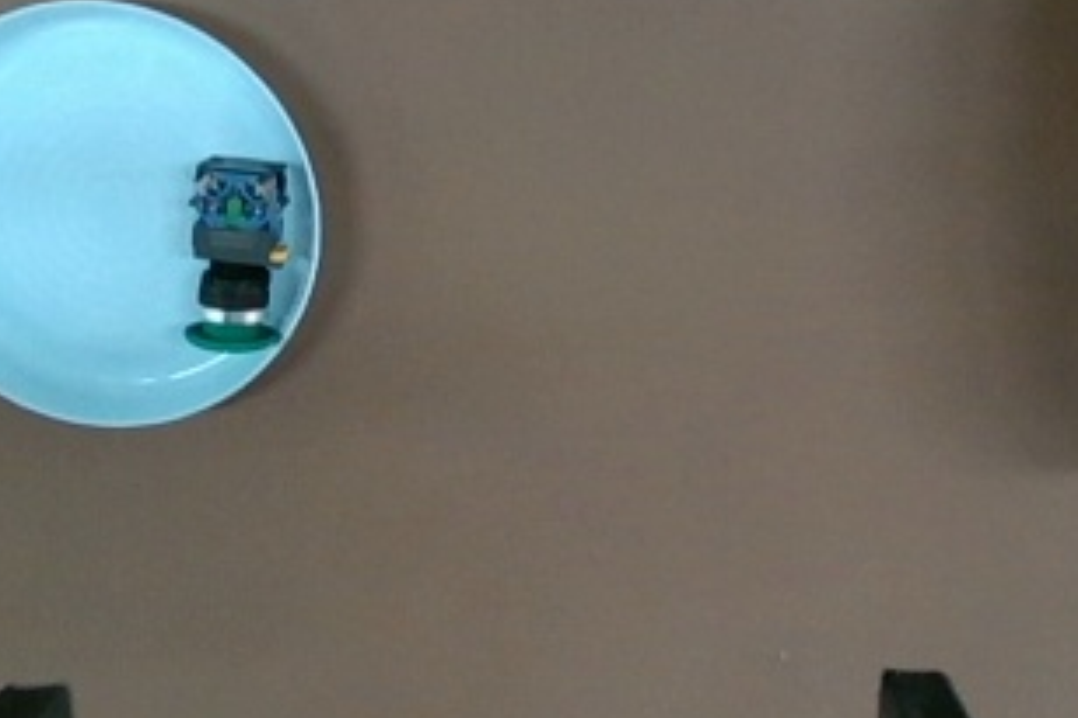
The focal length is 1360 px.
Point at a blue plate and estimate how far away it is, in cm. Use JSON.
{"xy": [50, 138], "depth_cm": 57.6}
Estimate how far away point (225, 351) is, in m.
0.56
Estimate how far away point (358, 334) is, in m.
0.60
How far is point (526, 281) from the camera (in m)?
0.59
